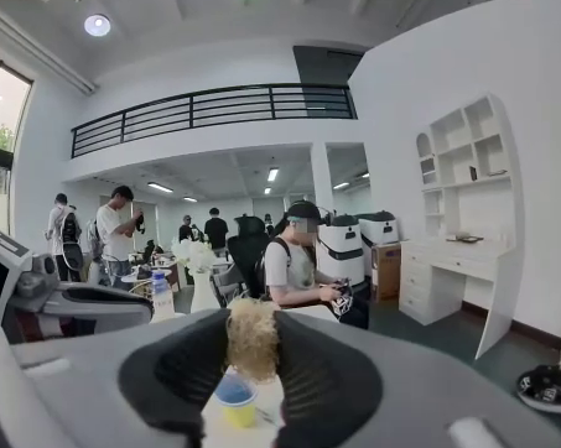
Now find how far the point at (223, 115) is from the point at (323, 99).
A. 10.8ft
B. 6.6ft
B. 6.6ft
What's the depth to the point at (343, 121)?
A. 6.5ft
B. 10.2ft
B. 10.2ft
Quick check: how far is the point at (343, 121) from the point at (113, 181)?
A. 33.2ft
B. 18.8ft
B. 18.8ft
